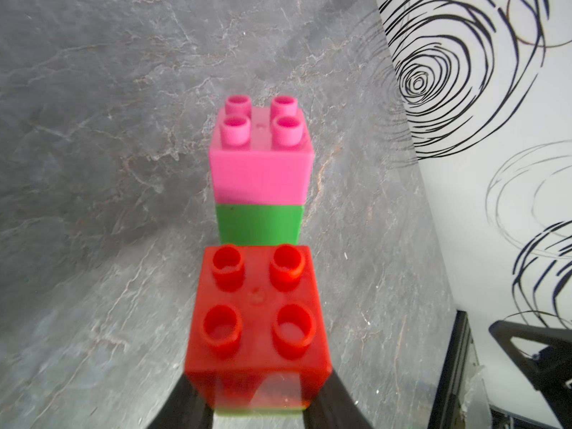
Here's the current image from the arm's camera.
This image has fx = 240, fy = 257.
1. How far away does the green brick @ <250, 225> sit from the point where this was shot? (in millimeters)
roughly 91 mm
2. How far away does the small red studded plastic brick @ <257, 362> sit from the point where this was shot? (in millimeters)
roughly 53 mm
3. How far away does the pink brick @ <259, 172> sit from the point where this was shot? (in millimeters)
roughly 75 mm
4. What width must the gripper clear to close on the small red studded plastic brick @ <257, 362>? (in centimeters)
roughly 3.2 cm
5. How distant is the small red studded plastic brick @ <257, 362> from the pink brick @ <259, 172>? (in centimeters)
roughly 4.8 cm
